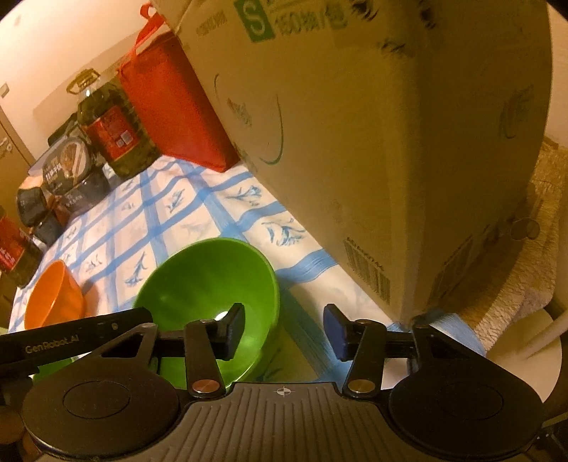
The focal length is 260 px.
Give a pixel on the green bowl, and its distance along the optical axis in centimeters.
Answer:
(213, 284), 24.0 centimeters

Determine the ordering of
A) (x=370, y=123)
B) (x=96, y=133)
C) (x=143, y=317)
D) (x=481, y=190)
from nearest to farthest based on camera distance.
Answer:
(x=370, y=123)
(x=481, y=190)
(x=143, y=317)
(x=96, y=133)

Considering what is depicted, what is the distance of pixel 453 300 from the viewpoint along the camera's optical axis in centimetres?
20.6

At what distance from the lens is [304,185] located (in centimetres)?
21.9

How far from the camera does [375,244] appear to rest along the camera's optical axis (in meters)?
0.17

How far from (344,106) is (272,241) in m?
0.24

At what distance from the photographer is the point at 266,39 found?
0.11 metres

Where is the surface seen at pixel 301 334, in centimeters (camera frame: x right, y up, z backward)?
(1.8, -8.5, -24.4)

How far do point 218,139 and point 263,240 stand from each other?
9.17 inches

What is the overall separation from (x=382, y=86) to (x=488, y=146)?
0.08 meters

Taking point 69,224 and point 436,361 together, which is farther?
point 69,224

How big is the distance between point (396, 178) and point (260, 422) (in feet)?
0.33

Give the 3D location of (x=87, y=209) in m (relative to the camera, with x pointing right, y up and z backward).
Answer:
(-0.574, 0.106, -0.619)

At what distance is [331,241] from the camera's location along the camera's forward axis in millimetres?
254

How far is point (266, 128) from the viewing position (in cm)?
20.5

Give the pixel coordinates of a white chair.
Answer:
[525,341]

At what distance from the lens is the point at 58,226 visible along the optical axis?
0.60 meters

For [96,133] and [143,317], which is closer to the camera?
[143,317]

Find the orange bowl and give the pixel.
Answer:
[53, 299]

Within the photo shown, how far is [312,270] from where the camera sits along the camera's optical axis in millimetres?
286
